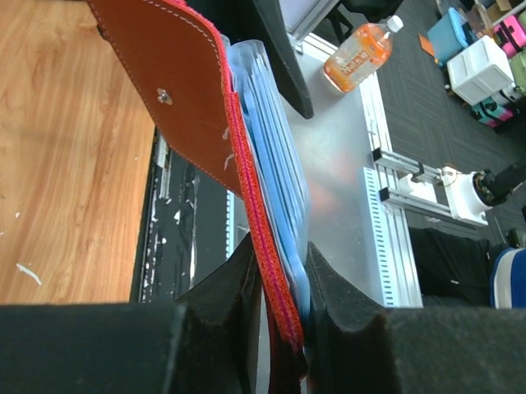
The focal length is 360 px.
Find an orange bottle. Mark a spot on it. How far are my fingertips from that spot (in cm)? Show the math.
Where the fingertips would meet: pixel (284, 244), depth ≈ 14.9 cm
Orange bottle: pixel (361, 55), depth ≈ 79.9 cm
Ahead = object depth − fingertip depth = 79.9 − 14.9 = 65.0 cm
Right of the fingertips ≈ 16.9 cm
Down from the fingertips ≈ -34.7 cm
Total distance = √(ahead² + right² + down²) = √(65.0² + 16.9² + (-34.7)²) = 75.6 cm
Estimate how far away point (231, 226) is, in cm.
56.8
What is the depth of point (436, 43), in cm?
391.4
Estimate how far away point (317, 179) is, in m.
0.73
